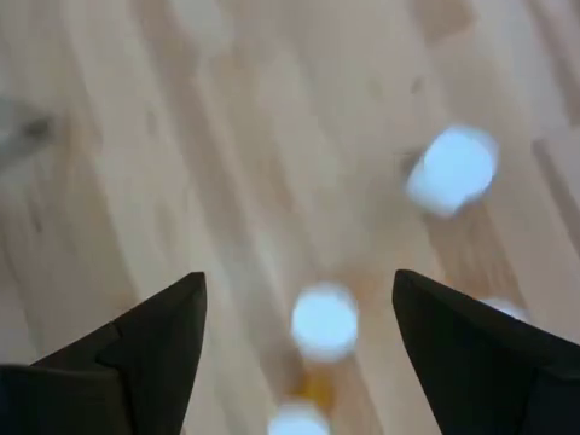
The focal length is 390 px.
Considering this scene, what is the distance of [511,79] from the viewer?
0.299 m

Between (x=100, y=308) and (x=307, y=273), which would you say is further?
(x=100, y=308)

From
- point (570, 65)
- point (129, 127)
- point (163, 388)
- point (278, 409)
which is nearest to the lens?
point (163, 388)

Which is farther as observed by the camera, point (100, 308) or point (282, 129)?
point (100, 308)

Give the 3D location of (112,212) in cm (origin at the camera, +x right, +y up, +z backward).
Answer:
(-17.0, 0.5, -36.3)

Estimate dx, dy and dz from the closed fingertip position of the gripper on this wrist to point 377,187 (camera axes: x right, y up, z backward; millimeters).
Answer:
(66, 44, -207)

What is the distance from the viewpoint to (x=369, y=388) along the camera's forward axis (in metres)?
0.317

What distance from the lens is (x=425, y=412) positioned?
30.9cm

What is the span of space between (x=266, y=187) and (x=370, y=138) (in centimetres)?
9.4

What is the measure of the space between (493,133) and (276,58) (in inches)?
7.15

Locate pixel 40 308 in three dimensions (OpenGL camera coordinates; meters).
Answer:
(-0.255, -0.093, -0.380)

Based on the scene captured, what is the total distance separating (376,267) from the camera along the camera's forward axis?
31.7 centimetres

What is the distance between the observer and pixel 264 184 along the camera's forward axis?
33.5 cm

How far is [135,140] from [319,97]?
0.572 feet

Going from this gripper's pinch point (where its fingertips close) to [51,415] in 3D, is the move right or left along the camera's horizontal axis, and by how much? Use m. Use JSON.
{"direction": "left", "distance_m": 0.029}

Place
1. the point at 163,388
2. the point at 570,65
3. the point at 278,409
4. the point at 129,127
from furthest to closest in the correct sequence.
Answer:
the point at 129,127 → the point at 278,409 → the point at 570,65 → the point at 163,388

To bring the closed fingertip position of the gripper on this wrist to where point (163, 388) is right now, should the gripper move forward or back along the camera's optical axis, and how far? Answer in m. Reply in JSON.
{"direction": "back", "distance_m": 0.037}

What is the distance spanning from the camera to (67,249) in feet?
1.225

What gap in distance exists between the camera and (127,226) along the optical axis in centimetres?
36.0

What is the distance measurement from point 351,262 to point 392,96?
0.447ft

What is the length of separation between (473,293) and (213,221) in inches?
8.53

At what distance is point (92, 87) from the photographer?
36.8 cm

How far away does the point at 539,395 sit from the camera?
5.8 centimetres

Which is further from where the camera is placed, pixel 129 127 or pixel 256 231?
pixel 129 127

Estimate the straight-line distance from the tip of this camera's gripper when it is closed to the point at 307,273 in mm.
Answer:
219

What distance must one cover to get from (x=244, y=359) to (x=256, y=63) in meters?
0.257

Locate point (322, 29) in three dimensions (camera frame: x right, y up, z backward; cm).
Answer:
(2.6, 15.5, -32.6)
